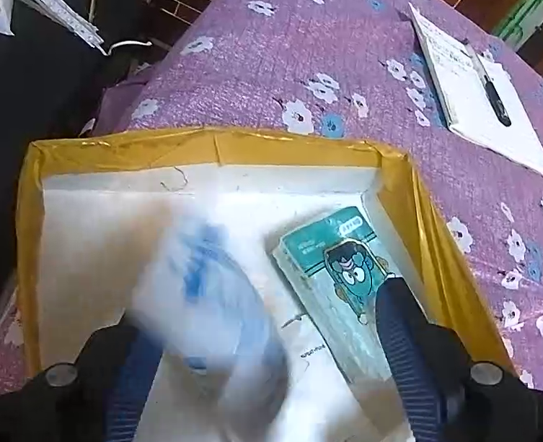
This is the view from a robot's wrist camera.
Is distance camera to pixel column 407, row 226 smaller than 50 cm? Yep.
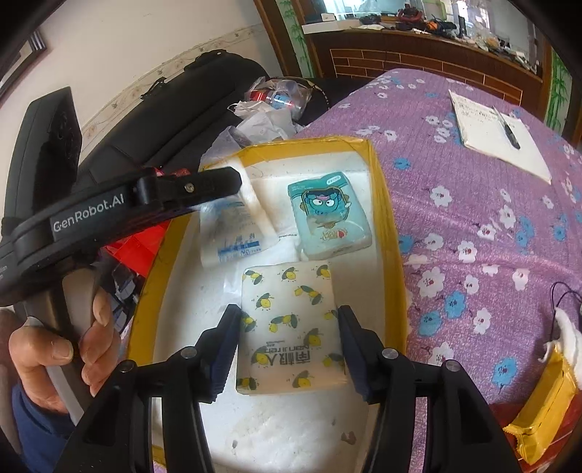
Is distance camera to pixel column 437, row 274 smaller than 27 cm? Yep.
